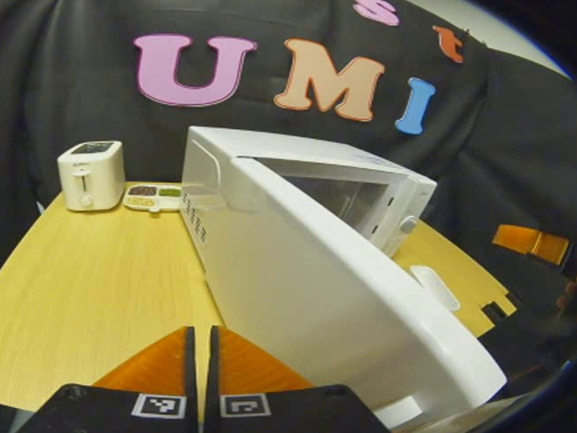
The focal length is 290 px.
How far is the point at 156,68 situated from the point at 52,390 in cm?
78.4

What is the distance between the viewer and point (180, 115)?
0.68 meters

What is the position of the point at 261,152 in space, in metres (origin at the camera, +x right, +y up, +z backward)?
(-0.030, 0.088, -0.338)

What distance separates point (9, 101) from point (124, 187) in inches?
16.27

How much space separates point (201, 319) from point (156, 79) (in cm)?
66.3

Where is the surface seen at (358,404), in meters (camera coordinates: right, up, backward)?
(0.028, -0.066, -0.070)

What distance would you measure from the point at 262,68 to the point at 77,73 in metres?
0.50

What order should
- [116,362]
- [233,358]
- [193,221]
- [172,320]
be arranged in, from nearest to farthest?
1. [233,358]
2. [116,362]
3. [172,320]
4. [193,221]

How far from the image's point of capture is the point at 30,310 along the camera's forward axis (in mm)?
222

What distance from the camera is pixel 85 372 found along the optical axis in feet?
0.63

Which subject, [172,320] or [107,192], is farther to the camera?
[107,192]

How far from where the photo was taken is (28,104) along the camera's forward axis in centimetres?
43.9

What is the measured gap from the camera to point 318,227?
193mm

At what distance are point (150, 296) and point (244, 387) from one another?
0.31 m

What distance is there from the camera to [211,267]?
1.224ft

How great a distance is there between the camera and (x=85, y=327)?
24.4cm

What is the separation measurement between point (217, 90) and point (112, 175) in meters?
0.38

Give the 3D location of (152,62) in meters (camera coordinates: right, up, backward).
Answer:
(-0.314, 0.464, -0.573)

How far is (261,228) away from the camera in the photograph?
0.825 feet

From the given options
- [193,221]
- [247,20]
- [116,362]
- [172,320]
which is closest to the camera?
[116,362]

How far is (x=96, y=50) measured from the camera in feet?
1.61

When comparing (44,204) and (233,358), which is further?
(44,204)

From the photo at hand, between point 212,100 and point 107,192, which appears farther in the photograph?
point 212,100
